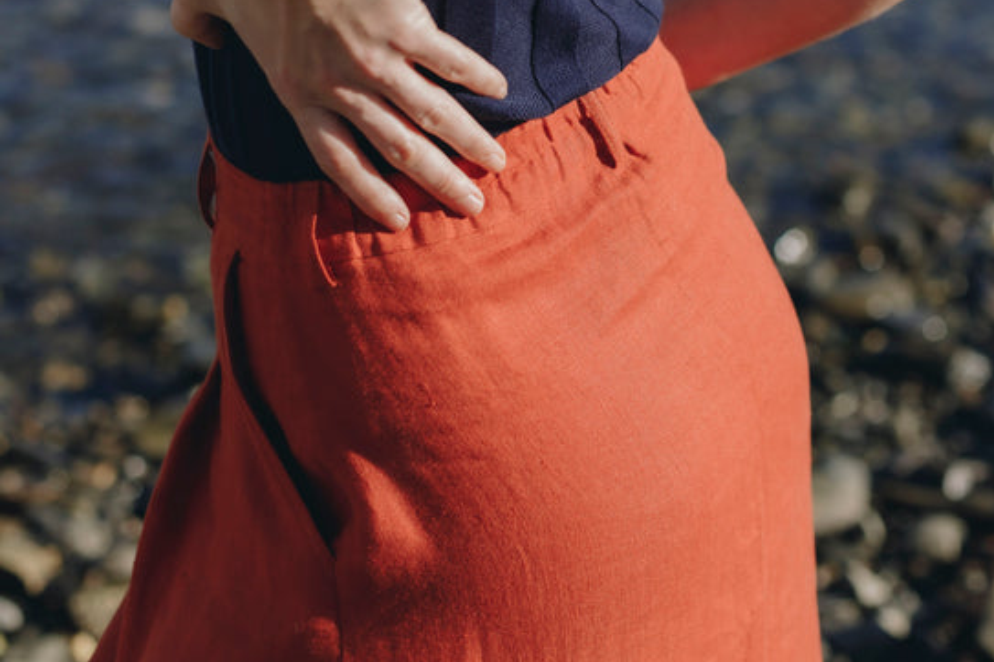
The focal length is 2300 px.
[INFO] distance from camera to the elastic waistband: 1.23 m
